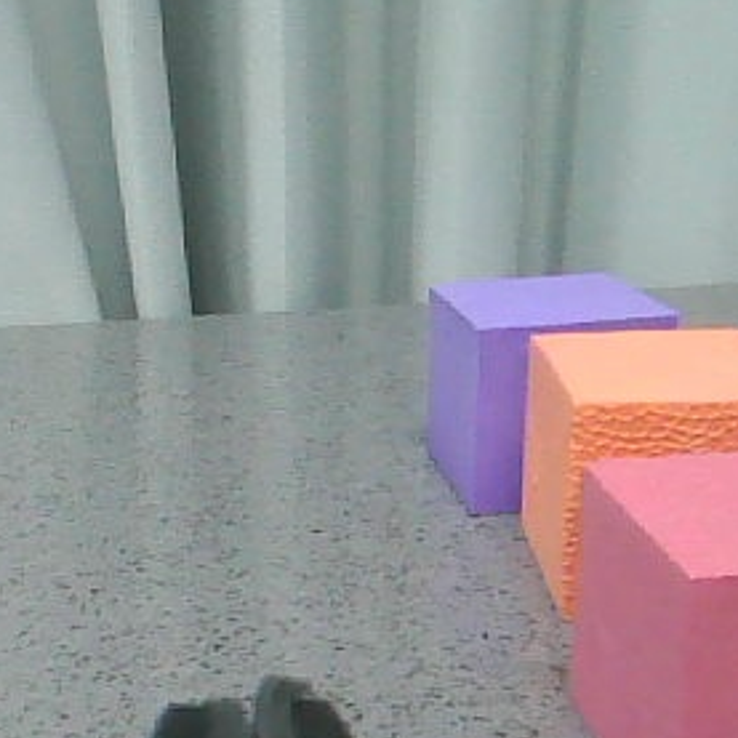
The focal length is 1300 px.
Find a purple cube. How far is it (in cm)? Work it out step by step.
Pixel: (483, 318)
Edge pixels: (433, 449), (581, 275)
Size in the image = √((581 − 433)² + (449 − 275)²) = 228 px
True size ≈ 7.5 cm
Distance from the camera = focal length × true size ÷ size in the image = 1300 × 7.5 ÷ 228 = 42.8 cm
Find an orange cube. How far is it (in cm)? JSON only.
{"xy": [611, 395], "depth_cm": 32.0}
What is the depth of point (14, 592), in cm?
36.7
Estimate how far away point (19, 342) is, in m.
0.61
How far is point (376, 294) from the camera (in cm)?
68.9
